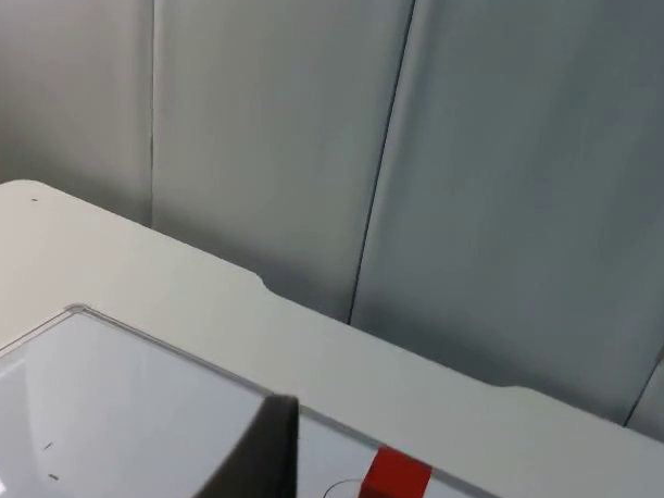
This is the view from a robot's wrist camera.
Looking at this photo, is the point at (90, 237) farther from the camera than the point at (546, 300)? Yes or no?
yes

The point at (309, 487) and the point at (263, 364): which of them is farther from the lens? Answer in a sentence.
The point at (263, 364) sits farther back.

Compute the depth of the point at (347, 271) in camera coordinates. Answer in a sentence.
That's 983 millimeters.

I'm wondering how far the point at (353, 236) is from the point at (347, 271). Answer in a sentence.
I get 60 millimeters.

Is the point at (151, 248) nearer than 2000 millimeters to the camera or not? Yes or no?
yes

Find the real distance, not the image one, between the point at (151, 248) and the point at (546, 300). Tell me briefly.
583 millimeters

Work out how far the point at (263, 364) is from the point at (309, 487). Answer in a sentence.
I get 200 millimeters.

